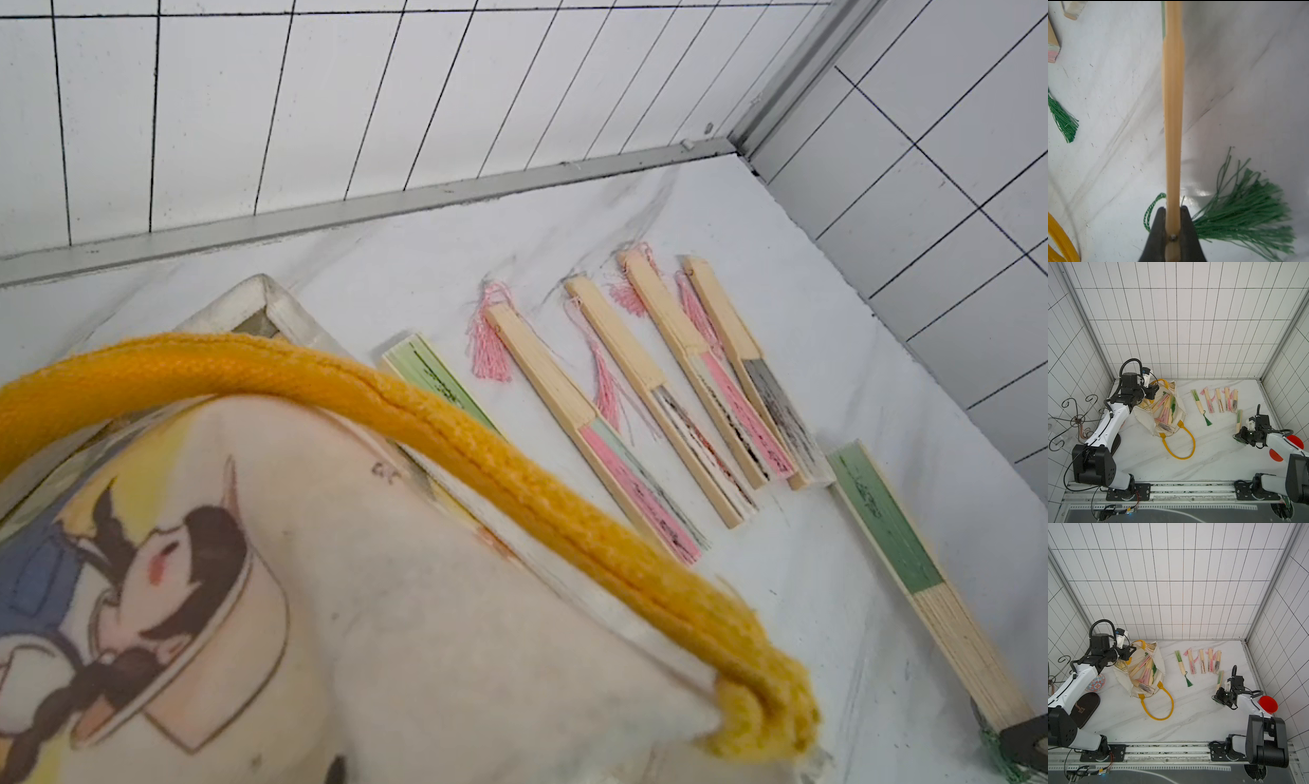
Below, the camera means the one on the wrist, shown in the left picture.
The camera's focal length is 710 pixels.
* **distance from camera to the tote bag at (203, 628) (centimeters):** 11.2
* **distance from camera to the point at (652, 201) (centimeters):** 69.7
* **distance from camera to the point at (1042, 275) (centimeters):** 74.5
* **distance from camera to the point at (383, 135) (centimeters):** 50.9
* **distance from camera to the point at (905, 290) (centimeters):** 82.1
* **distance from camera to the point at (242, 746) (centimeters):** 10.3
